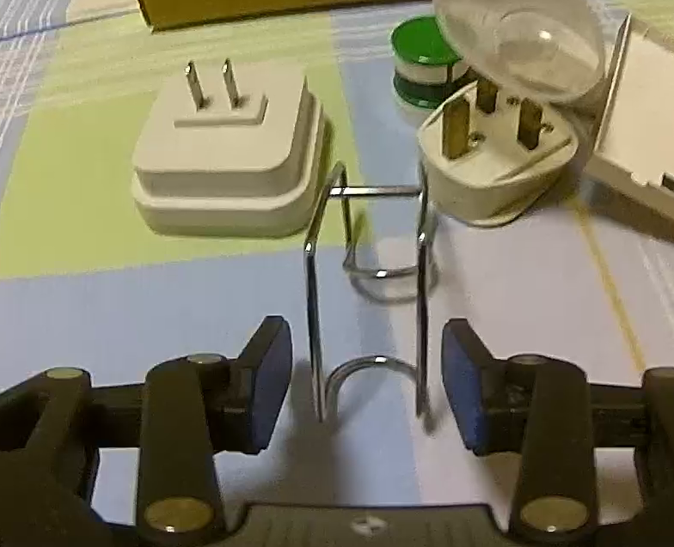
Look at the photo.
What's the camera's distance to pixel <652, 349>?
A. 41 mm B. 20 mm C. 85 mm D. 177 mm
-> D. 177 mm
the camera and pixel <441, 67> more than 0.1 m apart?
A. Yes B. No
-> A. Yes
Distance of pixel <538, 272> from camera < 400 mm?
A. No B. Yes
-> B. Yes
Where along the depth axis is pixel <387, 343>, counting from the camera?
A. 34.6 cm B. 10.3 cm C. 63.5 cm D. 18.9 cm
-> D. 18.9 cm
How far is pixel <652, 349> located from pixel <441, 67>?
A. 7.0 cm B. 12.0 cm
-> B. 12.0 cm
